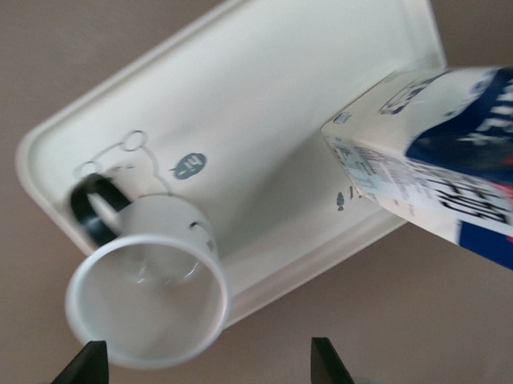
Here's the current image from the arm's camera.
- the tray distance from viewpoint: 258 mm.
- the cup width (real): 87 mm.
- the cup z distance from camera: 277 mm.
